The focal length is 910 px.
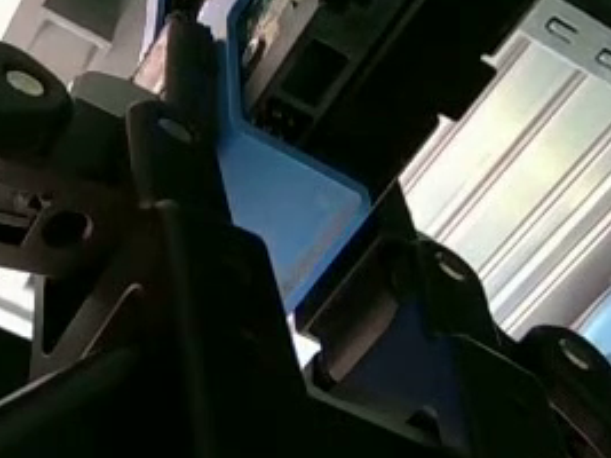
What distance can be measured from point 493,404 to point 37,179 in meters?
0.056

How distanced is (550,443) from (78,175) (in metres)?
0.060

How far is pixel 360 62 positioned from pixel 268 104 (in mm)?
15

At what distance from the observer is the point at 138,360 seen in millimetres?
85

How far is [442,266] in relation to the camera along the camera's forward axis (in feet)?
0.430

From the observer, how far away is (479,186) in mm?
544

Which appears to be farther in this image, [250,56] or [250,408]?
[250,56]

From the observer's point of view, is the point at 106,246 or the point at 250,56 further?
the point at 250,56

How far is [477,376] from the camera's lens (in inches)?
4.06

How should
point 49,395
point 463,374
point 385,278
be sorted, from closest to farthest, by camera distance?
point 49,395 < point 463,374 < point 385,278

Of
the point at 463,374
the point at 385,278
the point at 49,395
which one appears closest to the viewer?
the point at 49,395

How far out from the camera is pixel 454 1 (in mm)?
133

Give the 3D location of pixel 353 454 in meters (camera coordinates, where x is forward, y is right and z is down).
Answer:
(0.087, 0.004, 0.021)

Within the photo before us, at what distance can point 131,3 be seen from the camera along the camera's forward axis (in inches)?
17.89

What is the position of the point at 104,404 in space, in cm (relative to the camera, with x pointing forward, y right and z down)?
(7.9, -1.8, 1.5)

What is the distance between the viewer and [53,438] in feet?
0.238

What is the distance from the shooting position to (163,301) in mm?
87

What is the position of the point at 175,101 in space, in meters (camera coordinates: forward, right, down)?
(0.131, -0.019, -0.019)

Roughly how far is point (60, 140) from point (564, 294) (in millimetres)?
526

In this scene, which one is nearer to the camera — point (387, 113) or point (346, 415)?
point (346, 415)

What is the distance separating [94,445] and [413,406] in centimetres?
4.7

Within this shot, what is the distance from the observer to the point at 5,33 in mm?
455

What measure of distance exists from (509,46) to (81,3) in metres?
0.228
